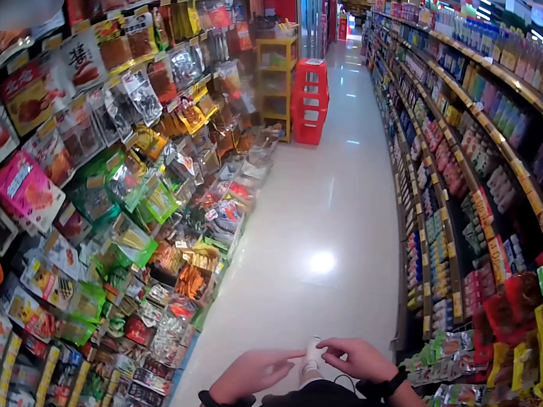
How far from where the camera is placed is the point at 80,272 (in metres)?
0.821

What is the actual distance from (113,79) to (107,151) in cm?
37.3

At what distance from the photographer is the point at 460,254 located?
96.1cm

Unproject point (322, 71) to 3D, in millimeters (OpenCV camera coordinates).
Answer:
(558, -1438, 2330)

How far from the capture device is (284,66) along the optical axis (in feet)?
7.628

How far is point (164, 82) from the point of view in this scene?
110.0 centimetres

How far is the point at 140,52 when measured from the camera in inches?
34.96

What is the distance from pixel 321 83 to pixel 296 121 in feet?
1.817

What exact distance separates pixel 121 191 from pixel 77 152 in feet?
0.957

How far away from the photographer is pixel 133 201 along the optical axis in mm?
1023

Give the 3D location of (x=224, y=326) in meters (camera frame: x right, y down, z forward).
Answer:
(-0.415, 1.102, 1.942)

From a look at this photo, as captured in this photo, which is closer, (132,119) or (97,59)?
(97,59)

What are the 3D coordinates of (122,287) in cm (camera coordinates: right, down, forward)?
(-78.9, 45.8, 105.6)

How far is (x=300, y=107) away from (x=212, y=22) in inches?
59.54

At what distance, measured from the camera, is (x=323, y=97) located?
2465 mm

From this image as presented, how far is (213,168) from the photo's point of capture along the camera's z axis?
2042mm

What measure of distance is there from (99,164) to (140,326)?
3.440 ft

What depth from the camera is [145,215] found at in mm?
1307

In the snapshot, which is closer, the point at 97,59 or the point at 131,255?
the point at 97,59

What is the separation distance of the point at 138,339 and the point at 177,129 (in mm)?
1396
